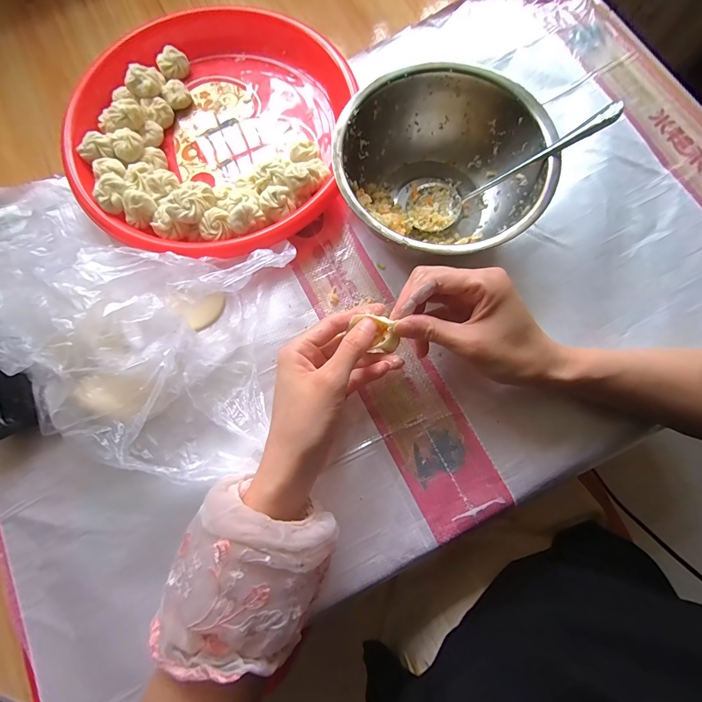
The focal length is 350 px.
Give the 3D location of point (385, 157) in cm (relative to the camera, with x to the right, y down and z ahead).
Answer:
(3.6, -20.5, 36.7)

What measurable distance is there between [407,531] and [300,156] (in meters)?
0.37

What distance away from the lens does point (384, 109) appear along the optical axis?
1.079 feet

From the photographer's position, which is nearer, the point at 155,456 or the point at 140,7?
the point at 155,456

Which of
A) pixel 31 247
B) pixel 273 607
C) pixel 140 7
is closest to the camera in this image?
pixel 273 607

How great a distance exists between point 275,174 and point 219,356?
0.18 m

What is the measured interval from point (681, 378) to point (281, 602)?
1.055 ft

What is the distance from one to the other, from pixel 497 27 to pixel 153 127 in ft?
1.38

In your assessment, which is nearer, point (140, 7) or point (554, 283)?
point (554, 283)

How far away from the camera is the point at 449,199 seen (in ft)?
1.16

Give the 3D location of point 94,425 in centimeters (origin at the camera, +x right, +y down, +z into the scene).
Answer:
(-19.1, 5.5, 25.8)

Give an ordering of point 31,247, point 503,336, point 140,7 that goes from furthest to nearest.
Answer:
point 140,7, point 31,247, point 503,336

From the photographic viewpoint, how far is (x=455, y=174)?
0.37 meters

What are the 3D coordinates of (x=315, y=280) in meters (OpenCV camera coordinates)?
(-0.035, -0.070, 0.343)

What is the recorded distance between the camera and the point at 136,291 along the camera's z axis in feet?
0.88

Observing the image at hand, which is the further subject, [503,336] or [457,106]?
[457,106]

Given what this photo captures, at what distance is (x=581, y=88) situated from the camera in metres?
0.39

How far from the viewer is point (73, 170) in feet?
1.13

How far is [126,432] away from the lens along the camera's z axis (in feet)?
0.84

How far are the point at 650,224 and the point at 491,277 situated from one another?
0.24 metres

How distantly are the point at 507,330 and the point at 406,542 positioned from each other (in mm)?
189

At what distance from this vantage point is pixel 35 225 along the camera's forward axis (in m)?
0.28

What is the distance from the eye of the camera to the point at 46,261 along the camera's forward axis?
275 millimetres
